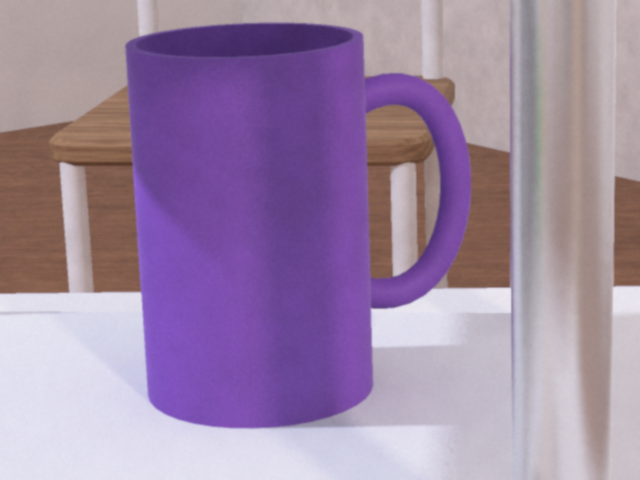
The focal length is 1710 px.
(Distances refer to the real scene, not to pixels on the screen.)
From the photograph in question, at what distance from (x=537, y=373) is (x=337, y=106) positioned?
15.5cm

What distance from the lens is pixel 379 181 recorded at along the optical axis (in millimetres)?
3686

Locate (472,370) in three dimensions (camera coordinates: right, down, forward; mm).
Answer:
(49, 42, 553)

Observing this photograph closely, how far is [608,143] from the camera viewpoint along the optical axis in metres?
0.353

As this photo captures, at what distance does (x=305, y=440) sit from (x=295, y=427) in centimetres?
1.1

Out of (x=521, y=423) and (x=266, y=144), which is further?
(x=266, y=144)

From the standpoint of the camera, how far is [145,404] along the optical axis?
53.3 centimetres

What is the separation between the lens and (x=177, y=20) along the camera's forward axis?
4.603 metres

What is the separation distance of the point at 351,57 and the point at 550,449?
17.1cm

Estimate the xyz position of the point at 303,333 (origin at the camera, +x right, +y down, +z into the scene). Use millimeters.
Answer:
(-5, 28, 506)

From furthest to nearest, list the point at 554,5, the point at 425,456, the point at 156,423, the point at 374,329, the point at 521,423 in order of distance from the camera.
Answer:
the point at 374,329 → the point at 156,423 → the point at 425,456 → the point at 521,423 → the point at 554,5

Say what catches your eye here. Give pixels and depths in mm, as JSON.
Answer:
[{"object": "mug", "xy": [269, 218], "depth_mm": 494}]

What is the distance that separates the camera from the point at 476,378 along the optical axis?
0.545 m

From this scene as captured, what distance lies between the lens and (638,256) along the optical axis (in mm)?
3053

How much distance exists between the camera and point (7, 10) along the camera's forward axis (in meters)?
4.303

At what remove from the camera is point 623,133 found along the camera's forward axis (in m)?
3.618

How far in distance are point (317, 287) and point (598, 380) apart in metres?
0.154

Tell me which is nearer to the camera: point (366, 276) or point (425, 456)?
point (425, 456)
